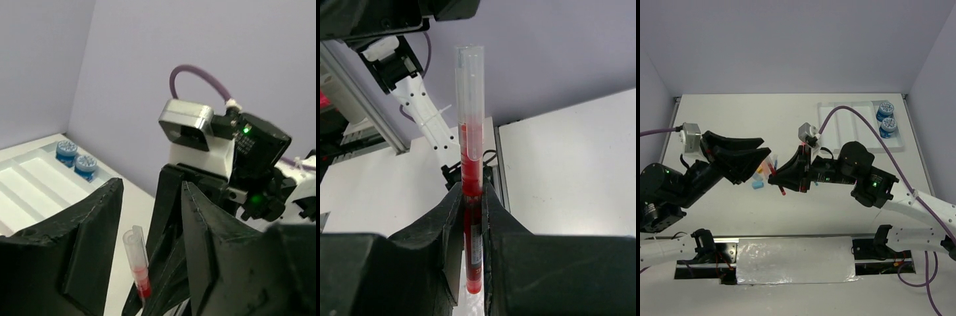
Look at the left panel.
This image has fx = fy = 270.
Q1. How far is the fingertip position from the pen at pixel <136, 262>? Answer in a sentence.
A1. The straight-line distance between the gripper tips and the pen at pixel <136, 262> is 5.4 cm.

